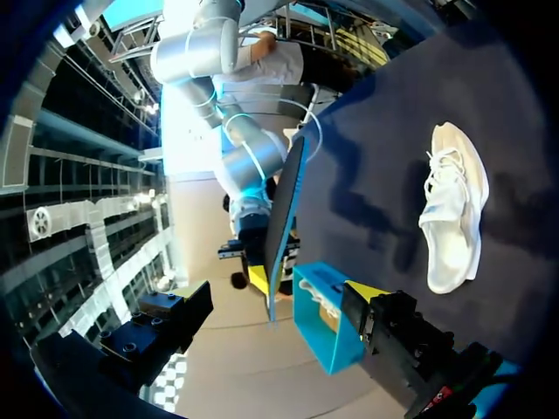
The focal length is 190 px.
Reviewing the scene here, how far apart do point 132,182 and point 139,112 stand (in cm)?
246.7

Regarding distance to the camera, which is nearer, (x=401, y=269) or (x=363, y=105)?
(x=401, y=269)

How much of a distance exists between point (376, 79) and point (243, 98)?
1.819 meters

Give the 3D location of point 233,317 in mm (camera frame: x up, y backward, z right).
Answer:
(-1400, -2175, -595)

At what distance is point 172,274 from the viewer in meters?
5.957

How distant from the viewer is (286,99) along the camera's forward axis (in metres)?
1.345

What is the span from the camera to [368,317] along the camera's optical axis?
6.8 cm

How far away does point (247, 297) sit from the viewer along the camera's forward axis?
2.449 meters

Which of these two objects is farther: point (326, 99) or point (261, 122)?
point (261, 122)

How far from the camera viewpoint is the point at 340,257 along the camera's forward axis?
0.648 meters

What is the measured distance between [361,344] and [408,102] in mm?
703

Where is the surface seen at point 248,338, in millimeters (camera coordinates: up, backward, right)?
(-1569, -1931, -367)

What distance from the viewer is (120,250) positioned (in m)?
3.941

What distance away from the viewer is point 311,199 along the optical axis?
86.0 cm

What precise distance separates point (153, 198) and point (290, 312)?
6204 mm

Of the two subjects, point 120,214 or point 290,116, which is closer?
point 290,116

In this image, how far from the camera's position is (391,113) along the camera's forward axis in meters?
0.349

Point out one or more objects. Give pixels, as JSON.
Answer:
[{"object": "insole", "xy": [284, 218]}]
